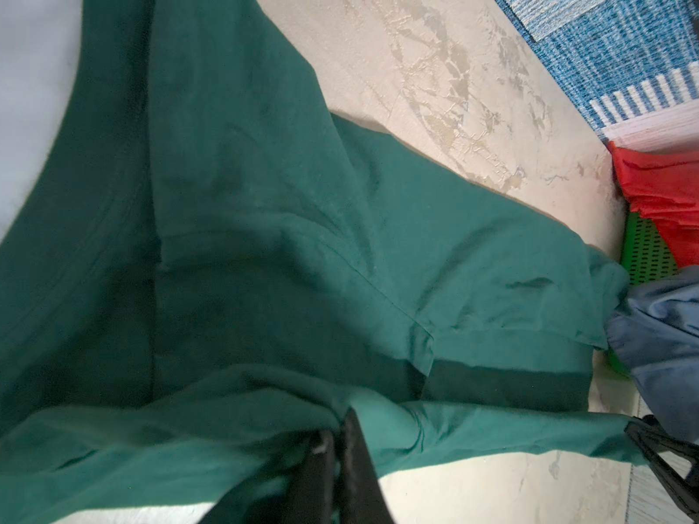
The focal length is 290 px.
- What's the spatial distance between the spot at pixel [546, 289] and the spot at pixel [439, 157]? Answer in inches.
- 8.4 inches.
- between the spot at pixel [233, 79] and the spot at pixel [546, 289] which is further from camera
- The spot at pixel [546, 289].
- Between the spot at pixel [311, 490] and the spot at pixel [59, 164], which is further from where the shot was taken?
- The spot at pixel [59, 164].
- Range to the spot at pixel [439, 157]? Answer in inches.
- 10.8 inches.
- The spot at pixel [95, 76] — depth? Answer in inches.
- 4.8 inches.
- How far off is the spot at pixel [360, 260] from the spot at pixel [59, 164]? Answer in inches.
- 6.3 inches.
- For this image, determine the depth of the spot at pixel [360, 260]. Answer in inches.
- 8.0 inches.
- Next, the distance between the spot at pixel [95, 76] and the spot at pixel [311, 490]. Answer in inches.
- 6.7 inches.
